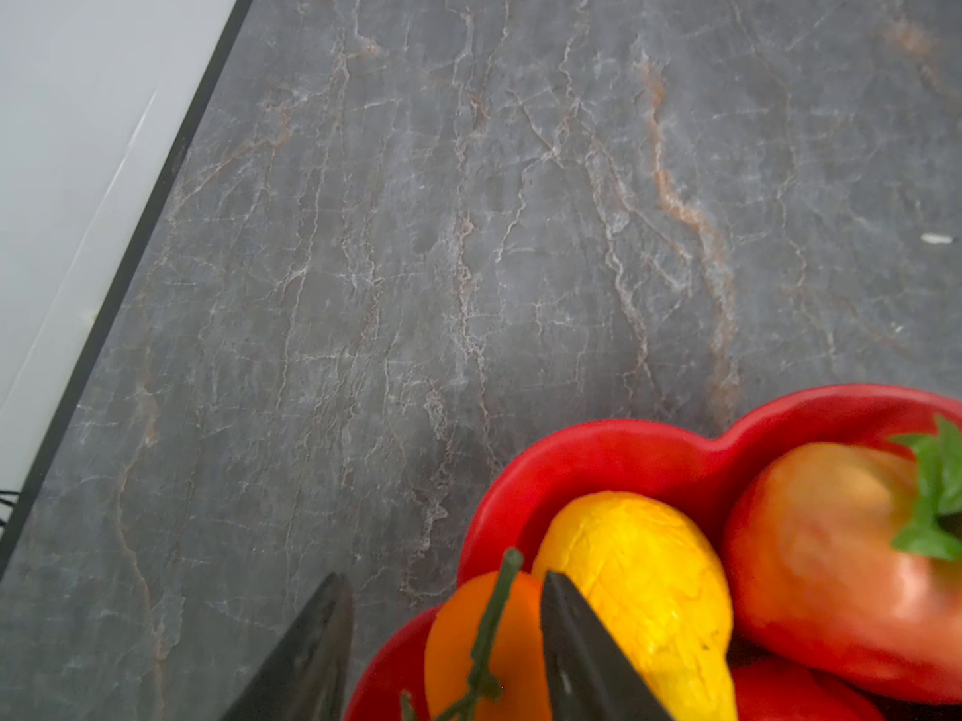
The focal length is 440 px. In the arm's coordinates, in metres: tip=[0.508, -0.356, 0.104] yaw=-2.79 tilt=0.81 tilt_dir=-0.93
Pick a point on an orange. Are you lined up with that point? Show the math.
Orange: at (516, 664)
Where the gripper would land if it went straight down: (470, 574)
Offset right in the image ≈ 0.013 m
Offset up in the image ≈ -0.014 m
Image right, in the arm's axes = (cos(yaw), sin(yaw)) = (cos(-2.79), sin(-2.79)) = (-0.939, -0.344)
Image up, in the arm's axes = (-sin(yaw), cos(yaw)) = (0.344, -0.939)
Move = offset right × image right + offset up × image up = 0.013 × (-0.939, -0.344) + (-0.014) × (0.344, -0.939) = (-0.017, 0.009) m
Goal = tip + move = (0.508, -0.356) + (-0.017, 0.009) = (0.491, -0.347) m
Length of the move = √((-0.017)² + 0.009²) = 0.019 m
Lined up (within 0.02 m)? 0.019 < 0.02, so yes
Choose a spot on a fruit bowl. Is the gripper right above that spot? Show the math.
Fruit bowl: at (653, 459)
Where the gripper would land if it went straight down: (470, 574)
Offset right in the image ≈ 0.052 m
Offset up in the image ≈ 0.028 m
Image right, in the arm's axes = (cos(yaw), sin(yaw)) = (cos(-2.79), sin(-2.79)) = (-0.939, -0.344)
Image up, in the arm's axes = (-sin(yaw), cos(yaw)) = (0.344, -0.939)
Move = offset right × image right + offset up × image up = 0.052 × (-0.939, -0.344) + 0.028 × (0.344, -0.939) = (-0.039, -0.044) m
Goal = tip + move = (0.508, -0.356) + (-0.039, -0.044) = (0.469, -0.400) m
Length of the move = √((-0.039)² + (-0.044)²) = 0.059 m
Lined up (within 0.02 m)? 0.059 ≥ 0.02, so no
